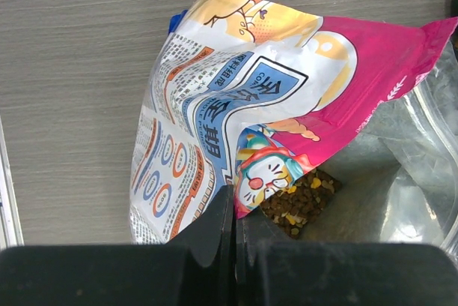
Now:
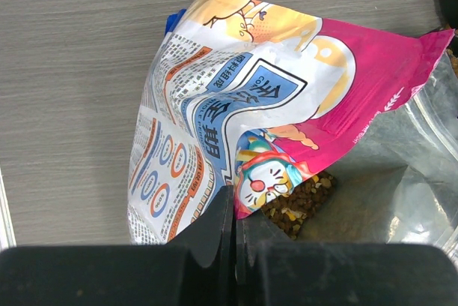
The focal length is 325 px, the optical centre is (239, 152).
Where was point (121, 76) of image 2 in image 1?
[128, 88]
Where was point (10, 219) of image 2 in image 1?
[19, 225]
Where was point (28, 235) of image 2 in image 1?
[37, 241]
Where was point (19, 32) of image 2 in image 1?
[31, 45]
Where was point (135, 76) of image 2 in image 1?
[142, 89]
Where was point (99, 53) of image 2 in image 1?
[107, 66]
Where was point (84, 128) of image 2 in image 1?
[92, 139]
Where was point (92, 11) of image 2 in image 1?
[101, 25]
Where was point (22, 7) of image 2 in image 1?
[34, 20]
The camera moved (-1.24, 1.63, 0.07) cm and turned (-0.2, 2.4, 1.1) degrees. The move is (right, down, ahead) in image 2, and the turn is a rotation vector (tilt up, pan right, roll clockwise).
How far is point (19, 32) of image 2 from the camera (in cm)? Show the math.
Match in image 1: (31, 45)
Lens distortion: small
With the camera's turn undone = (31, 45) rotated by (0.2, -2.4, -1.1) degrees = (9, 45)
Parallax in y = 45 - 32 = 13 px
Pixels from centre = 45 - 152 = -107 px
Depth = (focal length × move down - pixels from centre × move ahead) / parallax = (325 × 1.63 - (-107) × 0.07) / 13 = (529.75 - (-7.49)) / 13 = 537.24 / 13 = 41.3 cm
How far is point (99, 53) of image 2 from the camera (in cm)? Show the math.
Match in image 1: (107, 66)
Lens distortion: small
With the camera's turn undone = (107, 66) rotated by (0.2, -2.4, -1.1) degrees = (89, 66)
Parallax in y = 66 - 53 = 13 px
Pixels from centre = 66 - 152 = -86 px
Depth = (focal length × move down - pixels from centre × move ahead) / parallax = (325 × 1.63 - (-86) × 0.07) / 13 = (529.75 - (-6.02)) / 13 = 535.77 / 13 = 41.2 cm
